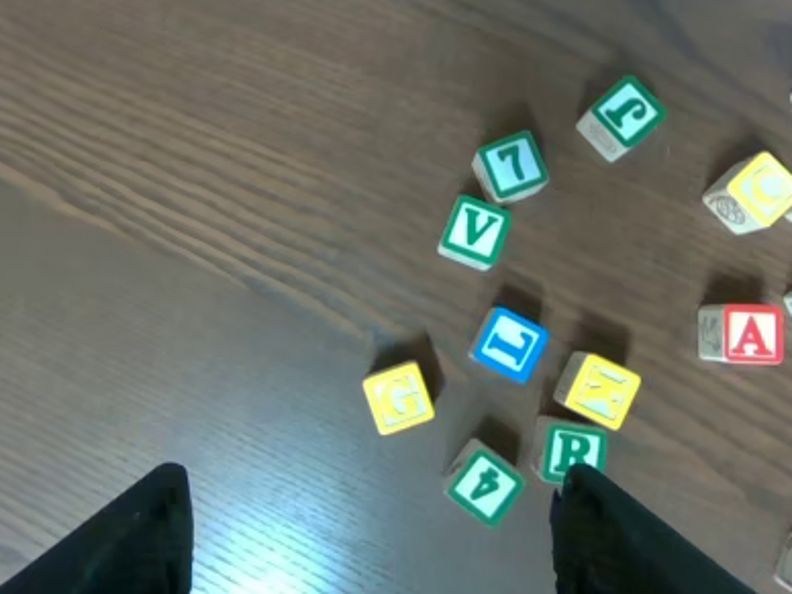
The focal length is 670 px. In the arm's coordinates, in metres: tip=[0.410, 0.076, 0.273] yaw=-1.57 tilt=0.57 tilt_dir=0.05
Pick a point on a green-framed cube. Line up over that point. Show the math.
Green-framed cube: pixel (509, 166)
Going straight down, the gripper lands at: (378, 389)
Gap right in the image ≈ 0.068 m
Gap up in the image ≈ 0.116 m
Image right, in the arm's axes = (cos(yaw), sin(yaw)) = (cos(-1.57), sin(-1.57)) = (0.001, -1.000)
Image up, in the arm's axes = (-sin(yaw), cos(yaw)) = (1.000, 0.001)
Move = gap right · image right + gap up · image up = 0.068 · (0.001, -1.000) + 0.116 · (1.000, 0.001) = (0.116, -0.068) m
Goal = tip + move = (0.410, 0.076) + (0.116, -0.068) = (0.526, 0.008) m
Distance to move = √(0.116² + (-0.068)²) = 0.134 m
Lined up to begin with (within 0.02 m)? 0.134 ≥ 0.02, so no
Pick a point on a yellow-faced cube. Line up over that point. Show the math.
Yellow-faced cube: pixel (399, 401)
Going straight down, the gripper lands at: (378, 389)
Gap right in the image ≈ 0.011 m
Gap up in the image ≈ -0.006 m
Image right, in the arm's axes = (cos(yaw), sin(yaw)) = (cos(-1.57), sin(-1.57)) = (0.001, -1.000)
Image up, in the arm's axes = (-sin(yaw), cos(yaw)) = (1.000, 0.001)
Move = gap right · image right + gap up · image up = 0.011 · (0.001, -1.000) + (-0.006) · (1.000, 0.001) = (-0.006, -0.011) m
Goal = tip + move = (0.410, 0.076) + (-0.006, -0.011) = (0.404, 0.065) m
Distance to move = √((-0.006)² + (-0.011)²) = 0.013 m
Lined up to begin with (within 0.02 m)? 0.013 < 0.02, so yes
